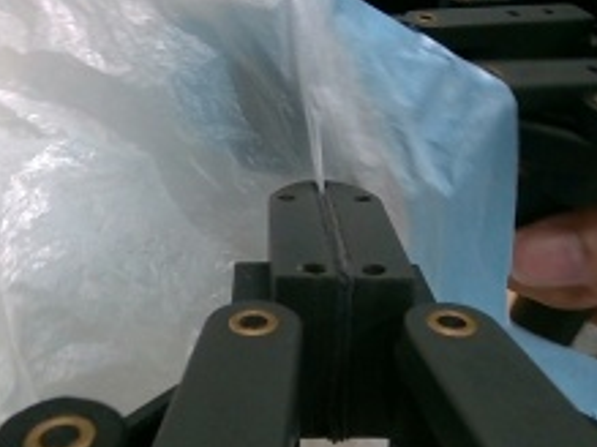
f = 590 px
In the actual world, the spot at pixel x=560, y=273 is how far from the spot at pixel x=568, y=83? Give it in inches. About 1.9 in.
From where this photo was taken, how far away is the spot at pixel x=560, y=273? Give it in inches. About 5.6 in.
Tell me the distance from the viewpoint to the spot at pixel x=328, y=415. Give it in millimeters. About 91 mm.
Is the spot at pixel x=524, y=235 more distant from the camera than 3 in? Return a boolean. True
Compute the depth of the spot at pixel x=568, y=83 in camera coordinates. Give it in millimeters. About 117 mm.
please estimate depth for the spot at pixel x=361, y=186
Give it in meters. About 0.127 m.
